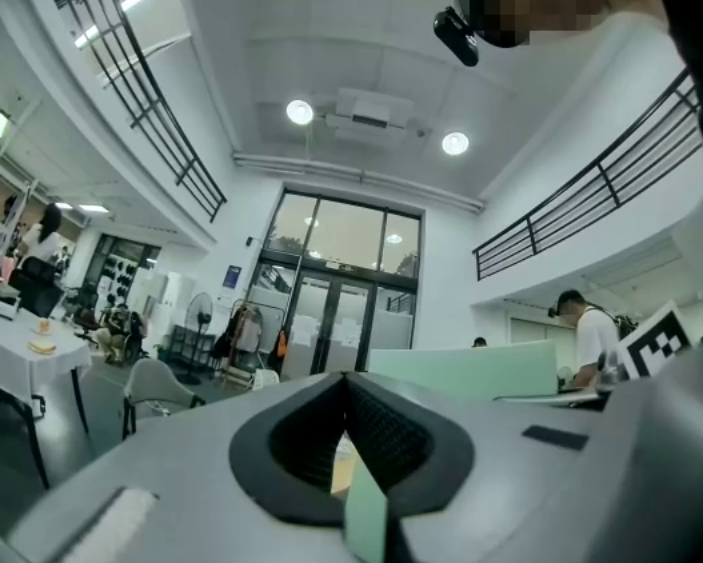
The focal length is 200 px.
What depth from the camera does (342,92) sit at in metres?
2.615

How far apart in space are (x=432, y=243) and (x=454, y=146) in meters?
1.922

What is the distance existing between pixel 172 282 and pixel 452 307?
5.302 meters

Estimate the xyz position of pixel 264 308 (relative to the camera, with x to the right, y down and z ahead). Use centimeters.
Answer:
(-155.1, 50.0, 340.7)

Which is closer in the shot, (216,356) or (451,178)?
(216,356)

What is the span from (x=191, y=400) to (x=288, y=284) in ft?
9.465

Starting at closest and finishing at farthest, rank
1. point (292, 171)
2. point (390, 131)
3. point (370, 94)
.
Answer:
point (370, 94) → point (390, 131) → point (292, 171)

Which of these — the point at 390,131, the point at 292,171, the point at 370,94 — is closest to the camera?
the point at 370,94

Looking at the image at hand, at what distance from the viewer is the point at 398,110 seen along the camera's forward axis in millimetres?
2791

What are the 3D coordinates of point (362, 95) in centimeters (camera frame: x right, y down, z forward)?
(22.3, -310.1, 262.2)

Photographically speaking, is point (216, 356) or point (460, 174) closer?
point (216, 356)

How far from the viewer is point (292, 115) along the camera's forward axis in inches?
111.31

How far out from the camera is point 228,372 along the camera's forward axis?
292.7 centimetres

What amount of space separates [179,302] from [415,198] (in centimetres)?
525.5

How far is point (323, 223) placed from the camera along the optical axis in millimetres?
4211

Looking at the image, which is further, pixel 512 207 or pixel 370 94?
pixel 512 207

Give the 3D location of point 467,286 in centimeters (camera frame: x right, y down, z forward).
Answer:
(238.0, 10.6, 385.4)

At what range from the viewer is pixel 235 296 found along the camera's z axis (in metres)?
3.271

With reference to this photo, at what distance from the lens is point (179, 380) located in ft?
6.891

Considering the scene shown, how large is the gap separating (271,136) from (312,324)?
451.5 cm

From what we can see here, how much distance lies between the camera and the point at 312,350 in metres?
3.490

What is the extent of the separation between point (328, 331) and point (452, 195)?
3795 mm

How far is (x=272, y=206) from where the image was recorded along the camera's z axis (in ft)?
12.632
